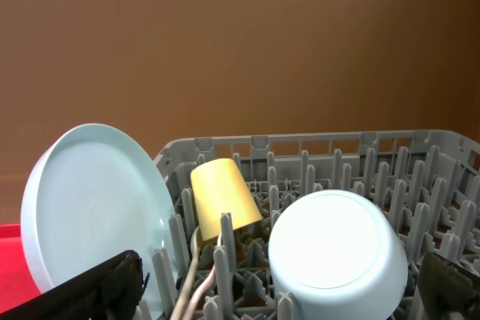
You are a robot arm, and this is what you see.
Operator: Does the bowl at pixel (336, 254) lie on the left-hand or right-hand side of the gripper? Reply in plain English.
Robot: I'm going with right.
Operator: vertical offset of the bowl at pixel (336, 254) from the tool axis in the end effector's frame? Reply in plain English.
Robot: Move the gripper 0.083 m down.
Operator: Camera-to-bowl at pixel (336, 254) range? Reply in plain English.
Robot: 0.214 m.
